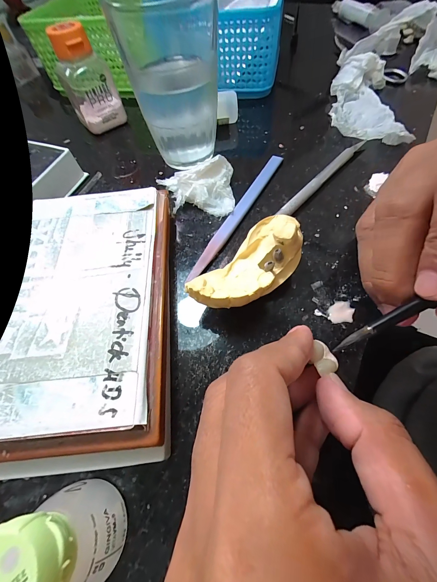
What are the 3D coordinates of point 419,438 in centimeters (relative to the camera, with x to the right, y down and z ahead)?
(20.4, 15.0, 24.9)

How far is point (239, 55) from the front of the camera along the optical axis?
0.761 ft

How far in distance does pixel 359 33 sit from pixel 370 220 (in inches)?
16.12

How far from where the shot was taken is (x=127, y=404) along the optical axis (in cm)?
9.5

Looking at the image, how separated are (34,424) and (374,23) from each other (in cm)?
52.7

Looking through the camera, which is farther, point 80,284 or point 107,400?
point 80,284

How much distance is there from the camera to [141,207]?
0.156 m

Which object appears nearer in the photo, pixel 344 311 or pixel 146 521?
pixel 146 521

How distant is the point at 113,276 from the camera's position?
12.9 centimetres

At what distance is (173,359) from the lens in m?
0.129

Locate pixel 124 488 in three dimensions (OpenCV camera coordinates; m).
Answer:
(-0.040, 0.083, 0.103)

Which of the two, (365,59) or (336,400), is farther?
(365,59)

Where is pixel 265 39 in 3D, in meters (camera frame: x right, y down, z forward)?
(0.042, -0.227, 0.221)

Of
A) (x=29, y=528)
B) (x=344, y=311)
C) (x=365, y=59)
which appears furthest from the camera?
(x=365, y=59)

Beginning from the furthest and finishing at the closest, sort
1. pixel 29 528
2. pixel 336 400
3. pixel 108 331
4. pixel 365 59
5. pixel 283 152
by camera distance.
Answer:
pixel 365 59 > pixel 283 152 > pixel 108 331 > pixel 336 400 > pixel 29 528

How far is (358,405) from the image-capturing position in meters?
0.085

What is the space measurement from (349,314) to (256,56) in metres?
0.255

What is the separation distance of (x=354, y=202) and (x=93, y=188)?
20.3 cm

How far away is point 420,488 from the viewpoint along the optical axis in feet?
0.215

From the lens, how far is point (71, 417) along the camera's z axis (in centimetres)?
9.4

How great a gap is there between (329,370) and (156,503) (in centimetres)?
8.8

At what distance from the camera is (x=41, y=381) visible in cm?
10.2

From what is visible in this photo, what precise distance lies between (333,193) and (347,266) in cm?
6.5
